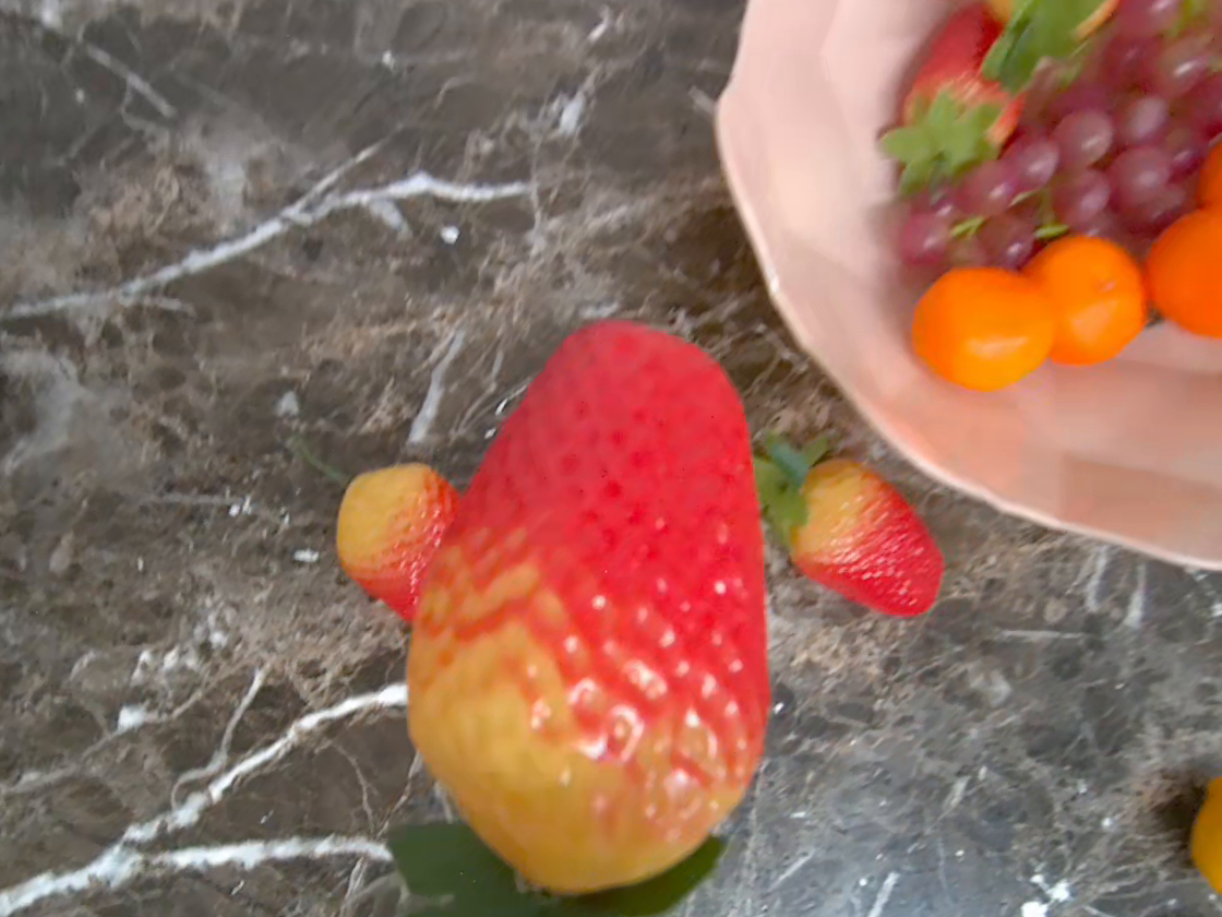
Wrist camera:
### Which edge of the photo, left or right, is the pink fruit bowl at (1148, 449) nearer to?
Right

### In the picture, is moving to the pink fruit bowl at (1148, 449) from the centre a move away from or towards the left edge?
Away from

